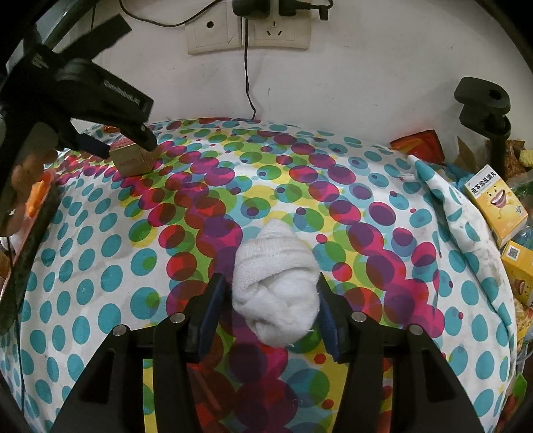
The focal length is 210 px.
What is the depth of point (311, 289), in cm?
9.2
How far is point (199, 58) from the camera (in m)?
0.211
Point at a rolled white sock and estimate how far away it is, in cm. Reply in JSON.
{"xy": [275, 285], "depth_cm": 9.2}
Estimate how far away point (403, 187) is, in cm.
18.6
